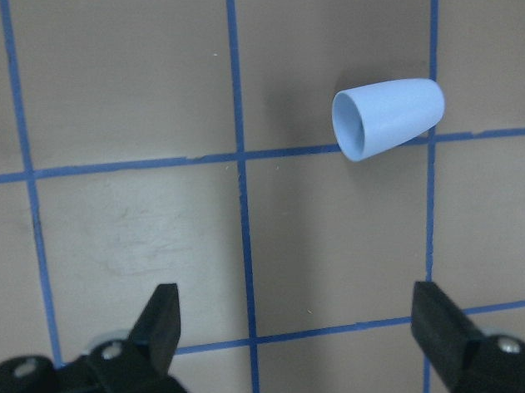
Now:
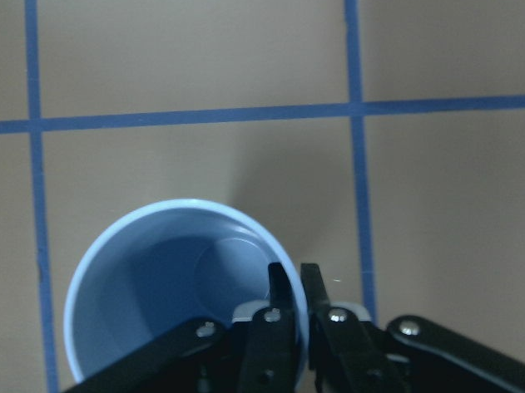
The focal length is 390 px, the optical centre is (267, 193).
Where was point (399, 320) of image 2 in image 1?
on the gripper
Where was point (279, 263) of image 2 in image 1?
on the gripper
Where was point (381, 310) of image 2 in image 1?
[244, 74]
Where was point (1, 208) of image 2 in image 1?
out of view
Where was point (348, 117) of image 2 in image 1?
out of view
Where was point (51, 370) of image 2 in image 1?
[23, 127]
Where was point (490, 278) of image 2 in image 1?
[309, 51]
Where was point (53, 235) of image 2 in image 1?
[13, 28]
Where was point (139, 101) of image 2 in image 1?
out of view
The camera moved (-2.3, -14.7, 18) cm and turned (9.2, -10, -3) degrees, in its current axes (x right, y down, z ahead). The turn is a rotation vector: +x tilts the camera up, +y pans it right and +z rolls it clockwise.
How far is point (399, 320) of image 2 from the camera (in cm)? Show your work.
Match in image 1: it moves with the camera, so can't triangulate
Depth ≈ 11.0 cm
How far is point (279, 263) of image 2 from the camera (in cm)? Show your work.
Match in image 1: it moves with the camera, so can't triangulate
Depth ≈ 15.6 cm
